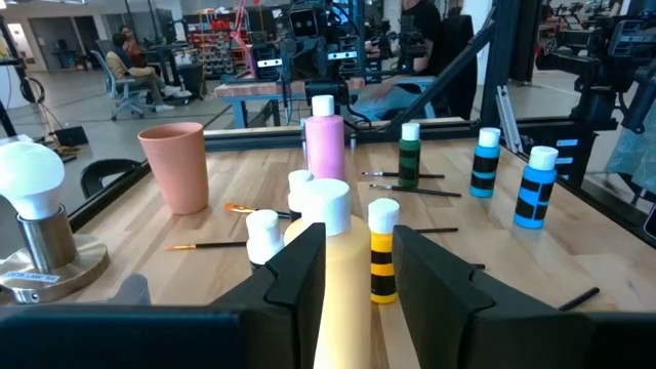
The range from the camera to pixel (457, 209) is 46.7 centimeters.
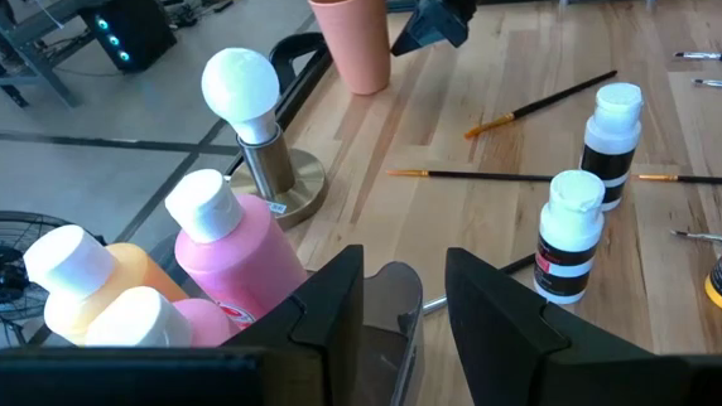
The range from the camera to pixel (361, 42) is 46.3 centimeters.
